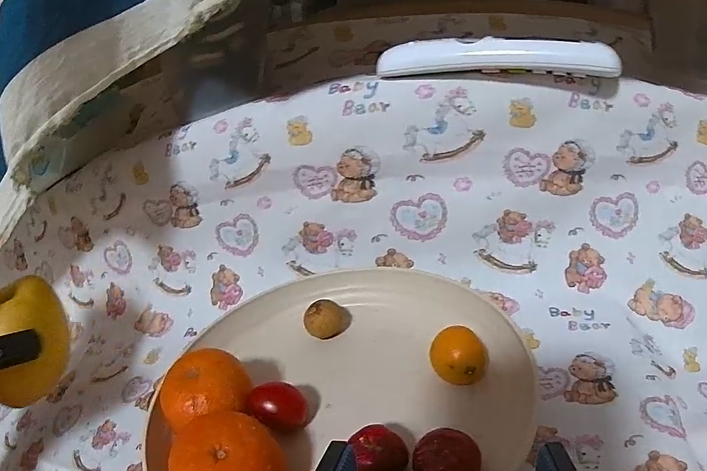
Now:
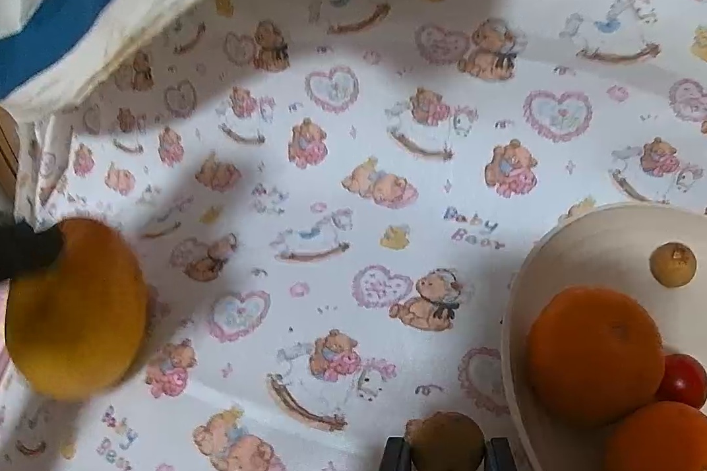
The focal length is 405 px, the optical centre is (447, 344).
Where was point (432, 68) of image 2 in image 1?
[160, 229]
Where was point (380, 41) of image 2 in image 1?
[129, 219]
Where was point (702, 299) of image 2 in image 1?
[354, 338]
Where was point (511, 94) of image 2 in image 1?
[206, 231]
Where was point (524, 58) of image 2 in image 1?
[201, 204]
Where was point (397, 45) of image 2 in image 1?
[138, 219]
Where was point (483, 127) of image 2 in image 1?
[202, 262]
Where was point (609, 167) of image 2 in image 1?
[285, 261]
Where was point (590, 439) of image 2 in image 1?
hidden
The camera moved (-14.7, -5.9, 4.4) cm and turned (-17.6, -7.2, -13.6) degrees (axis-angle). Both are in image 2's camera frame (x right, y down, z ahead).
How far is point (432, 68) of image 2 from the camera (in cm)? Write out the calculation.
In image 1: (160, 229)
Lens distortion: too large to triangulate
Depth by eye ≈ 17.9 cm
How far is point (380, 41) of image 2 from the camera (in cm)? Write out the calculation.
In image 1: (129, 219)
Lens distortion: too large to triangulate
Depth by eye ≈ 16.8 cm
